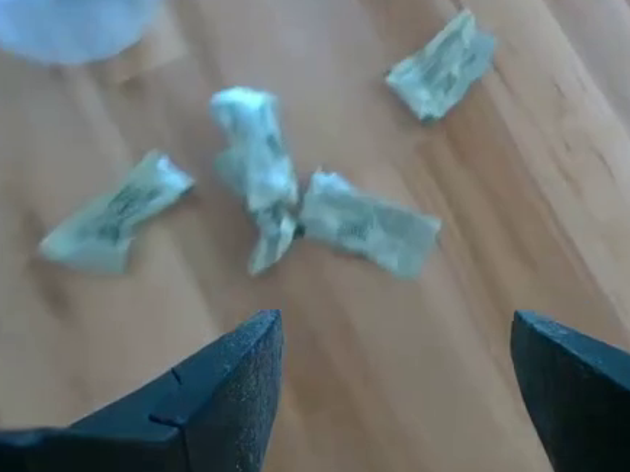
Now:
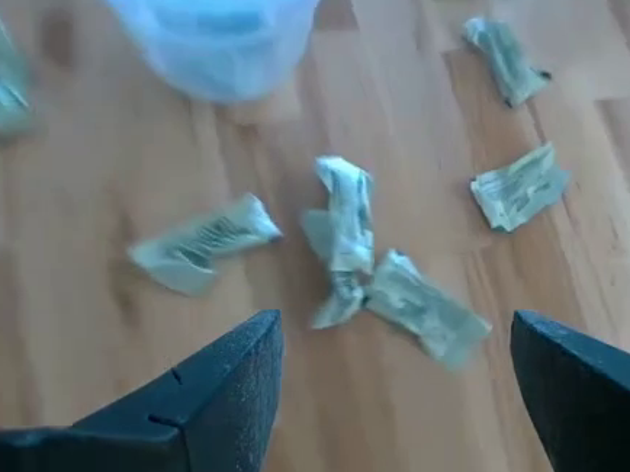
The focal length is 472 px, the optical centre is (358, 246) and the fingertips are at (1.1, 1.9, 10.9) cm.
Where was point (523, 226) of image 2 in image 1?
[455, 108]
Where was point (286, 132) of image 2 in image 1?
[174, 75]
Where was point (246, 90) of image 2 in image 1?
[118, 42]
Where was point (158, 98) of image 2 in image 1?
[25, 74]
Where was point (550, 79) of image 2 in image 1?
out of view
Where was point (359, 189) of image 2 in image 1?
[262, 117]
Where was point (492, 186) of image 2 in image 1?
[411, 75]
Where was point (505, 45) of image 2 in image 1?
out of view
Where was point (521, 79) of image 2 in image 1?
out of view
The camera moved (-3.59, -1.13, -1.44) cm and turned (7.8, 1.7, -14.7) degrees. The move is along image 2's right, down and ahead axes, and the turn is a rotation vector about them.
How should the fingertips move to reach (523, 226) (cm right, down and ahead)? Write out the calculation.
In image 1: (455, 108)
Lens distortion: small
Without the rotation = (455, 108) rotated by (-7.8, -1.7, 14.7) degrees = (461, 202)
Disparity in x = 461 - 523 = -62 px
Pixels from centre = 461 - 358 = 103 px
Depth = (focal length * move right - pixels from centre * move ahead) / disparity = (472 * (-3.59) - 103 * (-1.44)) / (-62) = (-1694.48 - (-148.32)) / (-62) = -1546.16 / (-62) = 24.9 cm
Right of the camera = (x - centre x) * depth / focal length = (523 - 358) * 24.9 / 472 = 8.7 cm
Down from the camera = (y - centre y) * depth / focal length = (226 - 246) * 24.9 / 472 = -1.1 cm
From the fingertips = (right, down, depth) - fingertips = (8.7, -1.1, 24.9) - (1.1, 1.9, 10.9) = (7.6, -3.0, 14.0) cm
Between the fingers? no
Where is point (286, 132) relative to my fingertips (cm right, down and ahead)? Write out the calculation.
In image 1: (174, 75)
Lens distortion: small
Without the rotation = (174, 75) rotated by (-7.8, -1.7, 14.7) degrees = (206, 102)
Disparity in x = 206 - 286 = -80 px
Pixels from centre = 206 - 358 = -152 px
Depth = (focal length * move right - pixels from centre * move ahead) / disparity = (472 * (-3.59) - (-152) * (-1.44)) / (-80) = (-1694.48 - 218.88) / (-80) = -1913.36 / (-80) = 23.9 cm
Right of the camera = (x - centre x) * depth / focal length = (286 - 358) * 23.9 / 472 = -3.6 cm
Down from the camera = (y - centre y) * depth / focal length = (132 - 246) * 23.9 / 472 = -5.8 cm
From the fingertips = (right, down, depth) - fingertips = (-3.6, -5.8, 23.9) - (1.1, 1.9, 10.9) = (-4.7, -7.7, 13.0) cm
Between the fingers? no
